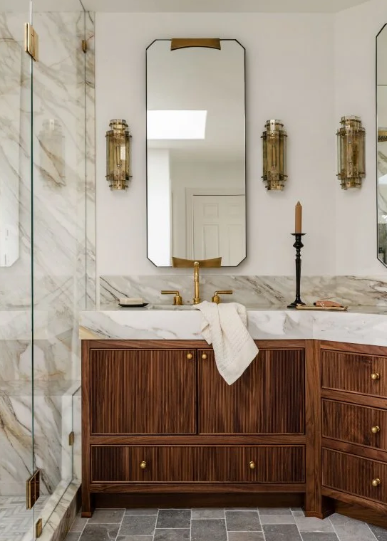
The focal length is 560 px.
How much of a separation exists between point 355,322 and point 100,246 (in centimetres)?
142

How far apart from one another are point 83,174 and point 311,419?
170 cm

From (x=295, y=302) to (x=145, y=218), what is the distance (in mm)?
931

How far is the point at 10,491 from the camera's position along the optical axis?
6.07 feet

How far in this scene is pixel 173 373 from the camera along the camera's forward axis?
2.58 metres

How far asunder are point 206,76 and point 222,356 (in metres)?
1.54

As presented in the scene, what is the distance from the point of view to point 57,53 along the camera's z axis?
250cm

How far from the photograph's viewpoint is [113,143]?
3.03m

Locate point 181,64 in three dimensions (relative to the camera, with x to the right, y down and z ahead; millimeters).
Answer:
(-66, -1124, 3044)

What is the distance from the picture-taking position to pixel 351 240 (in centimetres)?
304

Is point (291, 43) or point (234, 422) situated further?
point (291, 43)

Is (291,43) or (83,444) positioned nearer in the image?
(83,444)

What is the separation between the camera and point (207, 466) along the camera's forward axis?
8.46 ft

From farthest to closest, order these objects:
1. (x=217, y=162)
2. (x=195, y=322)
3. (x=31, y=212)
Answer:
(x=217, y=162)
(x=195, y=322)
(x=31, y=212)

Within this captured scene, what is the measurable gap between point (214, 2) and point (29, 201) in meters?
1.62

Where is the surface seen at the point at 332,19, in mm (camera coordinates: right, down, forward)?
(768, -1389, 3088)

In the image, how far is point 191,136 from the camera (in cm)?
303

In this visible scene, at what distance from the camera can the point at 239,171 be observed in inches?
120

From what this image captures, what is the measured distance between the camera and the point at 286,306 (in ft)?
9.69

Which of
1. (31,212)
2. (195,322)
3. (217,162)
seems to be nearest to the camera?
(31,212)

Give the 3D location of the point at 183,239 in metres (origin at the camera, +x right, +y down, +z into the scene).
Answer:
(-0.05, -0.17, 3.03)

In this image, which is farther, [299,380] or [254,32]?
[254,32]

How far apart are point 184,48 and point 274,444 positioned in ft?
6.92
